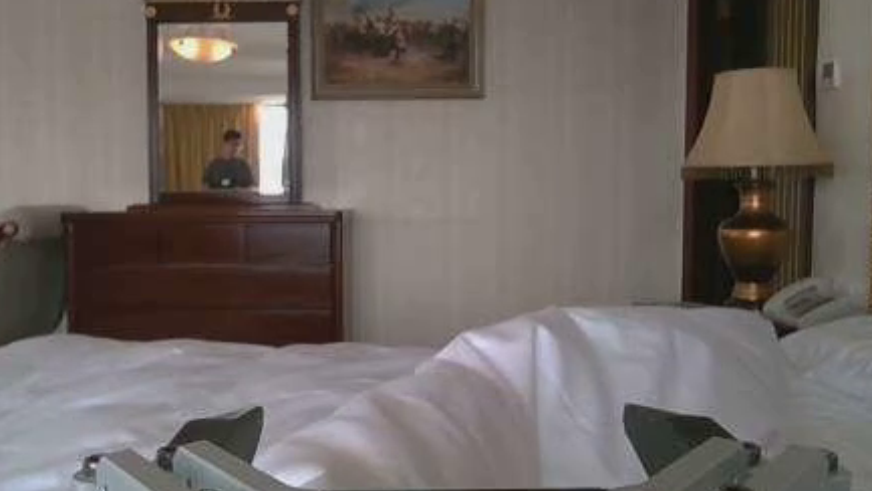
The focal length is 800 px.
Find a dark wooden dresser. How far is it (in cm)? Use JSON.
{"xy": [244, 274], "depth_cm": 324.8}
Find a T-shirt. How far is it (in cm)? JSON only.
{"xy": [226, 174], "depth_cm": 366.7}
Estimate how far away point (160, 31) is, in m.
3.605
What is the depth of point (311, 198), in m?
3.700
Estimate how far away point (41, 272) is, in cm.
328.4
